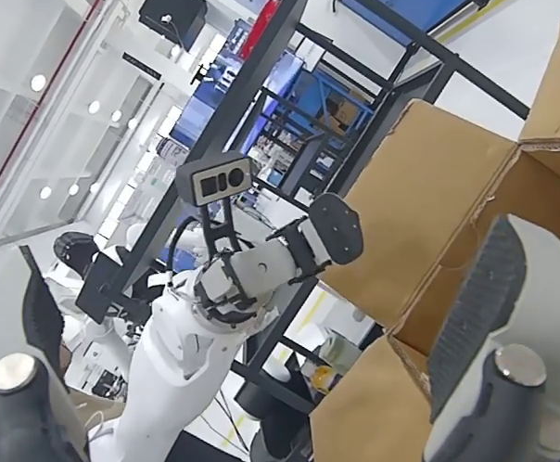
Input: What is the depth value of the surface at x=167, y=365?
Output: 0.498 m
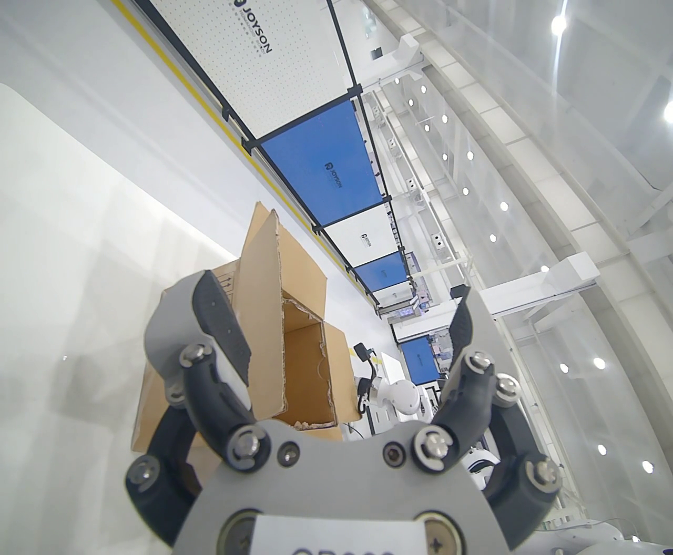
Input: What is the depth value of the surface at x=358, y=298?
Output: 4.623 m
